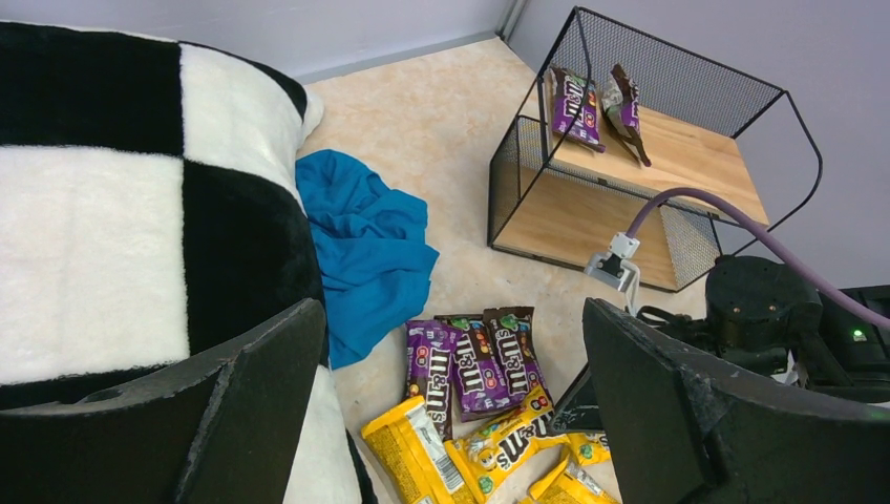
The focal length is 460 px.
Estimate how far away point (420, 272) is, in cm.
48.2
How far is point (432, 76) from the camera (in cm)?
75.3
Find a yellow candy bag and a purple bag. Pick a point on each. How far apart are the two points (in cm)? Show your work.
Yellow candy bag: at (403, 440), depth ≈ 41.2 cm
Purple bag: at (430, 335), depth ≈ 47.2 cm
Gap in the image plane ≈ 8.8 cm
Depth gap = 47.2 - 41.2 = 6.0 cm
Total distance = √(gap in the image plane² + depth gap²) = √(8.8² + 6.0²) = 10.7 cm
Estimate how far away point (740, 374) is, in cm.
8.8
